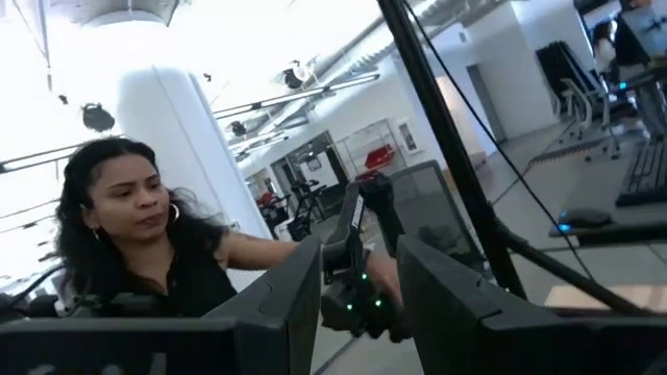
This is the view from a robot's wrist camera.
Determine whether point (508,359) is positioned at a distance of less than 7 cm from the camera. Yes
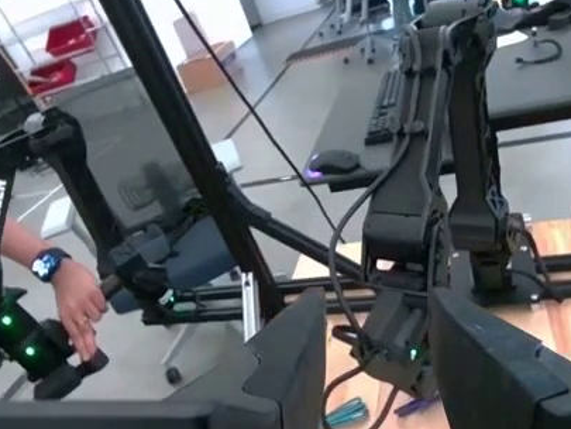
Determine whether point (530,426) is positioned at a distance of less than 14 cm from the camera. Yes
